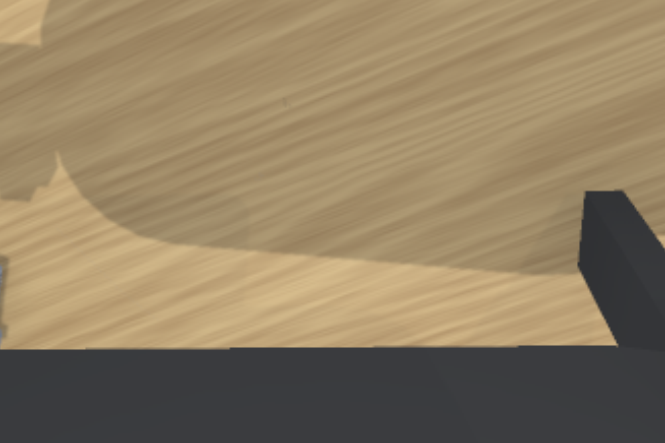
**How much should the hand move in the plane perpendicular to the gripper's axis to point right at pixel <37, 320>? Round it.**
left 5 cm; down 3 cm

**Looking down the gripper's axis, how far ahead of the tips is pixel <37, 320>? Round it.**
roughly 2 cm

